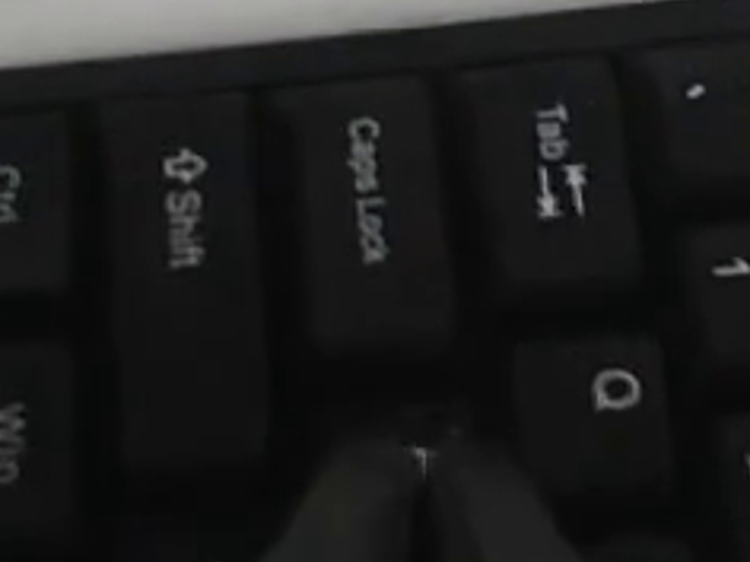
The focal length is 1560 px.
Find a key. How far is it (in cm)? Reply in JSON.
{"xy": [179, 153], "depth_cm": 15.9}
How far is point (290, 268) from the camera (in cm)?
15.6
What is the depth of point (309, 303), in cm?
15.3
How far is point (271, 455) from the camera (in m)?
0.149
